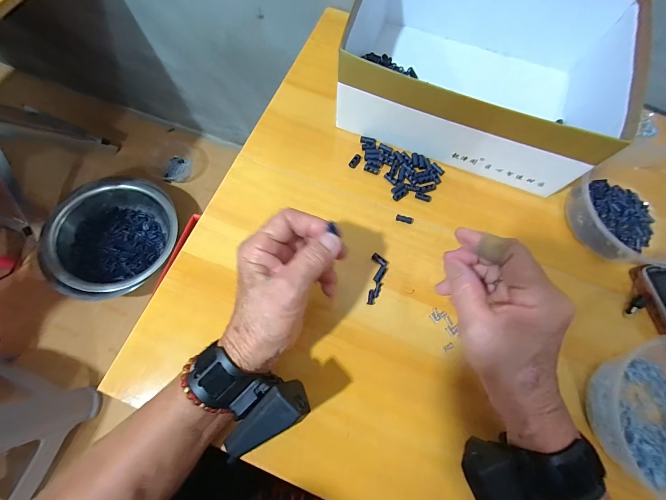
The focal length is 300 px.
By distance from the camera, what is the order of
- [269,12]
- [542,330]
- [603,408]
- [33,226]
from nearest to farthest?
[542,330]
[603,408]
[269,12]
[33,226]

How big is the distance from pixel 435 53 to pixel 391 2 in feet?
0.333

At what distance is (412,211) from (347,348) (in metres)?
0.179

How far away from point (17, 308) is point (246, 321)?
0.966 metres

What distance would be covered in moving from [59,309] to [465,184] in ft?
3.437

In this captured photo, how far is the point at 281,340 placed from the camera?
0.232 metres

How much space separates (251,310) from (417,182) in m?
0.259

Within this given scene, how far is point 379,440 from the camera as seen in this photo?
289mm

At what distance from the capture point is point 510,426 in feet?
0.768

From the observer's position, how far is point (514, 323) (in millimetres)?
211

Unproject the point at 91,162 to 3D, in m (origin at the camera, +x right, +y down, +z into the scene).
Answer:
(-0.764, -0.278, 0.952)

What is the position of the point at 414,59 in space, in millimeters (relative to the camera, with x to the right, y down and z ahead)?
(117, -273, 431)

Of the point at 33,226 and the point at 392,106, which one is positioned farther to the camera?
the point at 33,226

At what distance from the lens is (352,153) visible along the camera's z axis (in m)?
0.389

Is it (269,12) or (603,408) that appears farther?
(269,12)

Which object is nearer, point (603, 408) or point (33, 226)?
point (603, 408)

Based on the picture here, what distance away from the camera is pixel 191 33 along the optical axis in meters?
0.636

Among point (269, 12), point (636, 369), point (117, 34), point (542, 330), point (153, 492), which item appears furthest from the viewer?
point (117, 34)

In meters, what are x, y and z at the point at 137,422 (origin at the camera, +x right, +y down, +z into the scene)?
(-0.147, 0.130, 0.227)

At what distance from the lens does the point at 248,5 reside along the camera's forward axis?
20.68 inches

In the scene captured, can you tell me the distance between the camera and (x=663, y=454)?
282 mm

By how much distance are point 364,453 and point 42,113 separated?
1.195m

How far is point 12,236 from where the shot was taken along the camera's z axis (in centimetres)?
85.9
